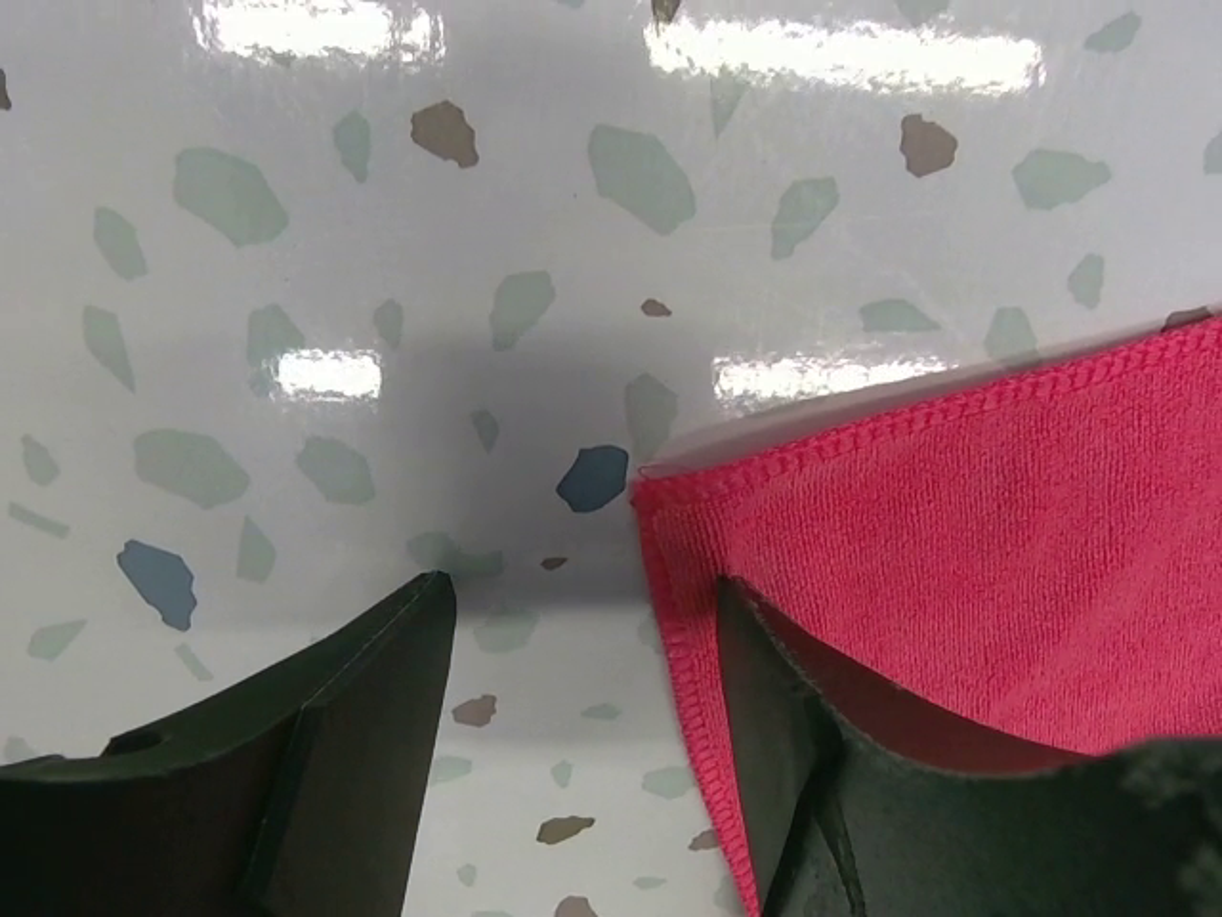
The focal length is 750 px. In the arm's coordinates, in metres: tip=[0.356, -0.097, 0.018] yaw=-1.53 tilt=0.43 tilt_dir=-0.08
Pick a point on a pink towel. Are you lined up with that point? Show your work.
Pink towel: at (1003, 545)
Spot straight below the gripper: (581, 571)
Error right in the picture ~ 0.088 m
Error up in the picture ~ 0.005 m
Picture right, in the arm's axes = (cos(yaw), sin(yaw)) = (cos(-1.53), sin(-1.53)) = (0.041, -0.999)
Picture up, in the arm's axes = (-sin(yaw), cos(yaw)) = (0.999, 0.041)
Move = error right * picture right + error up * picture up = 0.088 * (0.041, -0.999) + 0.005 * (0.999, 0.041) = (0.009, -0.088) m
Target = tip + move = (0.356, -0.097) + (0.009, -0.088) = (0.365, -0.185) m
Length of the move = sqrt(0.009**2 + (-0.088)**2) = 0.088 m
Lined up (within 0.02 m)? 0.088 >= 0.02, so no
